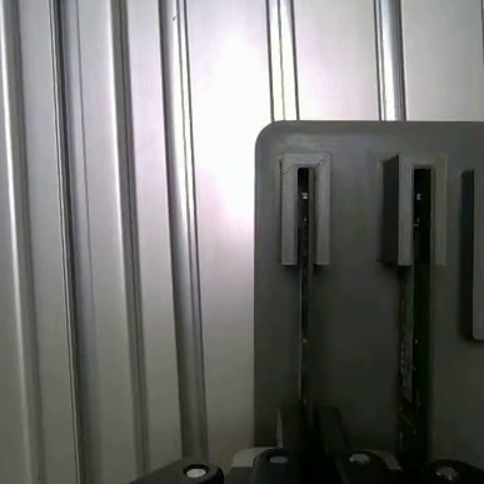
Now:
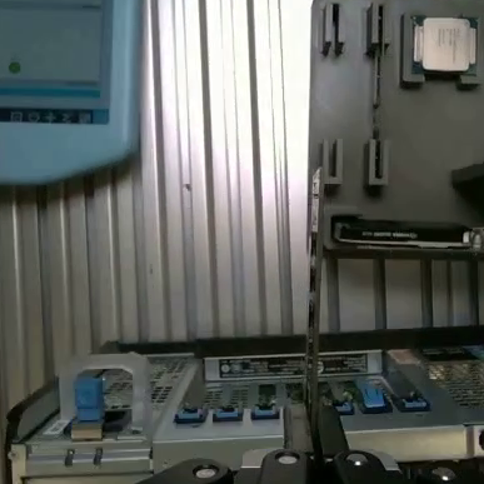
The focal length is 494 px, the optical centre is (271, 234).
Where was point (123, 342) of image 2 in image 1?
out of view
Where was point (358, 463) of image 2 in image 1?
on the gripper
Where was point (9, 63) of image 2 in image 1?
out of view
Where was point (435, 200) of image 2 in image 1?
out of view
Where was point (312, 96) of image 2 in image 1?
[260, 356]
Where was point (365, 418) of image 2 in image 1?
out of view
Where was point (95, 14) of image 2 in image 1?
out of view
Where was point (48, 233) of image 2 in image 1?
out of view
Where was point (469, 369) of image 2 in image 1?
out of view
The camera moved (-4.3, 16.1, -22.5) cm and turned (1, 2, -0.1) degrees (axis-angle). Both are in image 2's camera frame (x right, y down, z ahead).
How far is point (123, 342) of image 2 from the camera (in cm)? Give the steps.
Same point in image 1: out of view, so can't triangulate
Estimated depth: about 41.0 cm
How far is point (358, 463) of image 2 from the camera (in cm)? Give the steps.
Same point in image 1: it moves with the camera, so can't triangulate
Estimated depth: about 10.7 cm
